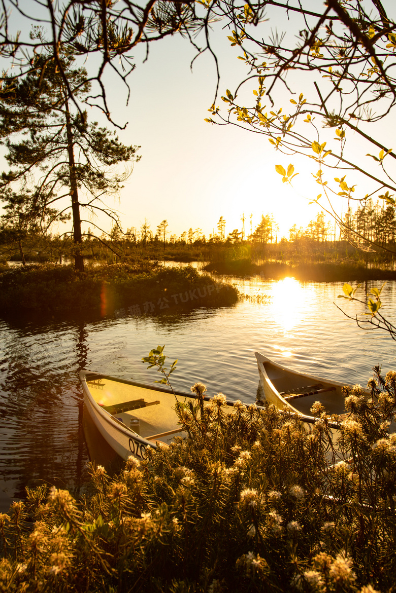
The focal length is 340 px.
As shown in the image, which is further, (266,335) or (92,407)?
(266,335)

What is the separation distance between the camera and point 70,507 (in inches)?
58.8

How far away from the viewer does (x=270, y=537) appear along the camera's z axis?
165 cm

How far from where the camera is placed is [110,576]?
182cm

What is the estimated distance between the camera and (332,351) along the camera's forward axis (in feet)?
45.4

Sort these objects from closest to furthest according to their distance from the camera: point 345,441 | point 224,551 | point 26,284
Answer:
point 224,551
point 345,441
point 26,284

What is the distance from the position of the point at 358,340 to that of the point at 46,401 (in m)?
12.9

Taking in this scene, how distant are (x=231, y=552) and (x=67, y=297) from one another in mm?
22201

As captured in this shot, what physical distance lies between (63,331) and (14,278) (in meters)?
9.38

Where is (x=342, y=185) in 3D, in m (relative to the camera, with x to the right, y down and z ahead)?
(1.06, -0.81, 2.50)

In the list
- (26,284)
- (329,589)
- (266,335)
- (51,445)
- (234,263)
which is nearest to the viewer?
(329,589)

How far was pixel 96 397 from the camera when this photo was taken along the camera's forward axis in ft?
25.9

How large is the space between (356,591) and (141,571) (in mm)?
992

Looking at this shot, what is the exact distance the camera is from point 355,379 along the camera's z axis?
10672mm

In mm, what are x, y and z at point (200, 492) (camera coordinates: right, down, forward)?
(13, 1096, 1902)

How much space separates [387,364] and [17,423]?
1161 centimetres

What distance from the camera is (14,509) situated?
229 cm

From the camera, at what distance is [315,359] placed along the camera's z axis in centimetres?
1287

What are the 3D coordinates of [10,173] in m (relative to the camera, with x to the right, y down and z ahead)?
(-11.26, -7.44, 20.56)

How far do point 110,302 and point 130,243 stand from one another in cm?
591

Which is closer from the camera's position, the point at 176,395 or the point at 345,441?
the point at 345,441

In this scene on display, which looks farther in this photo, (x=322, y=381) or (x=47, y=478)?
(x=322, y=381)

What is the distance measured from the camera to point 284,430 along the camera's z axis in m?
2.50
